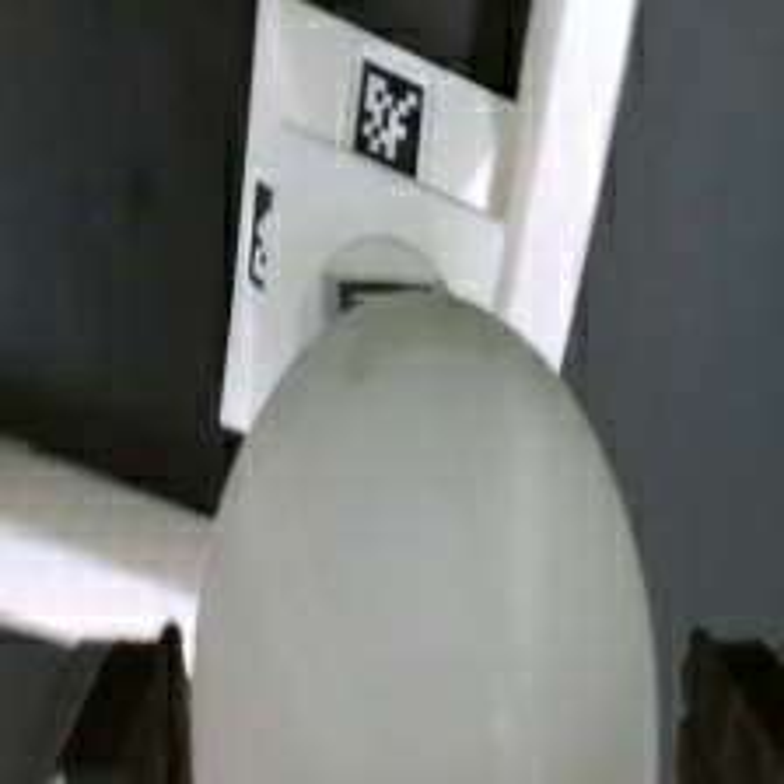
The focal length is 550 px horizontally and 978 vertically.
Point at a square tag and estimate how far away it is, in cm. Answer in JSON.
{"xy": [390, 113], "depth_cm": 17.1}
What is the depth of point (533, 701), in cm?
5.8
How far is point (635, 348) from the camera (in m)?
0.210
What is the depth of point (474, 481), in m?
0.061
